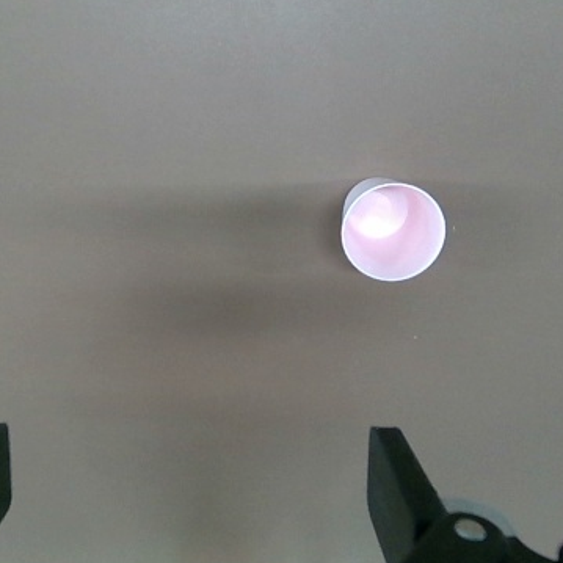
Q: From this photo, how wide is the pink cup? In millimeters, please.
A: Approximately 86 mm
